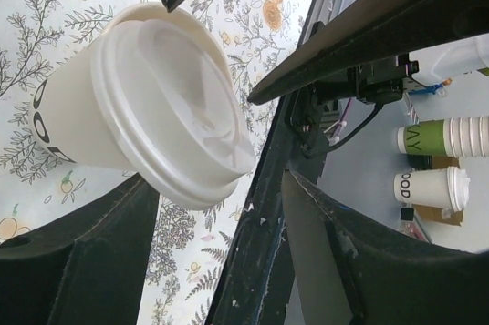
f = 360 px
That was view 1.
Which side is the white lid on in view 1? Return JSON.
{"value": "left"}
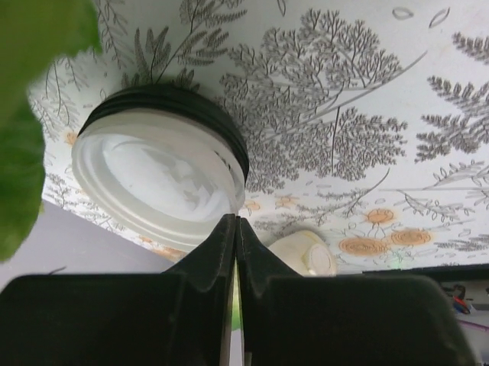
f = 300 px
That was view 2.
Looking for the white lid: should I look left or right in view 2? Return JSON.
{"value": "left"}
